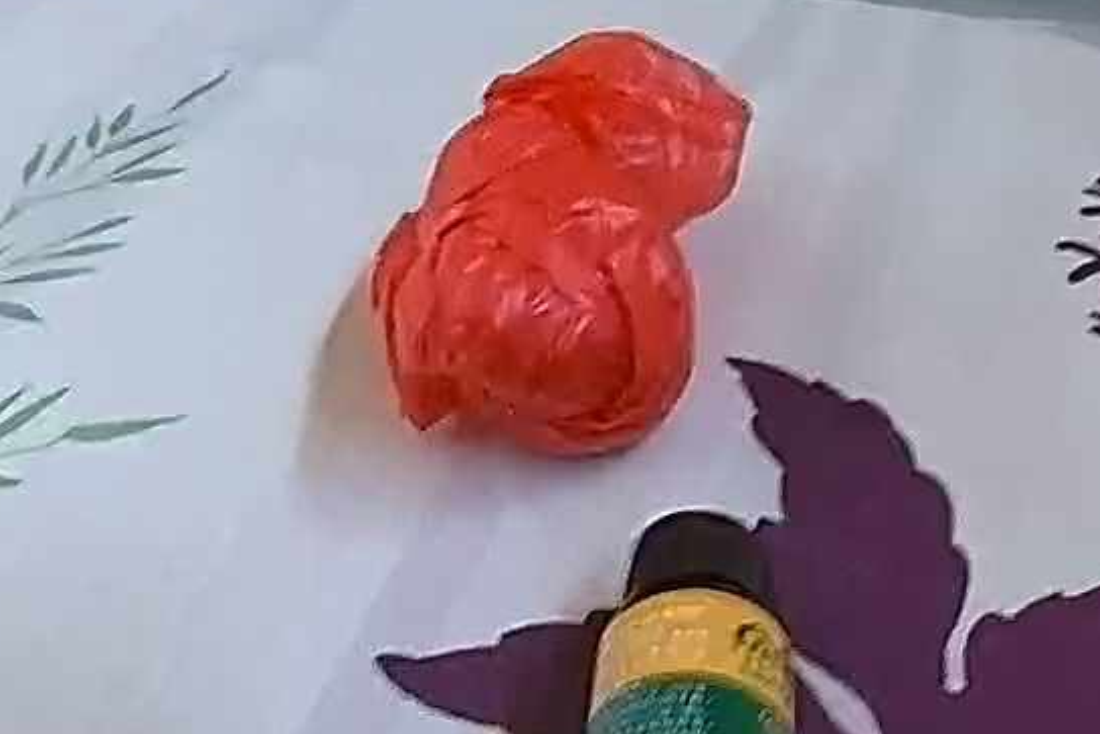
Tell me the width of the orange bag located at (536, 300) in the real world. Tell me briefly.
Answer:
About 41mm.
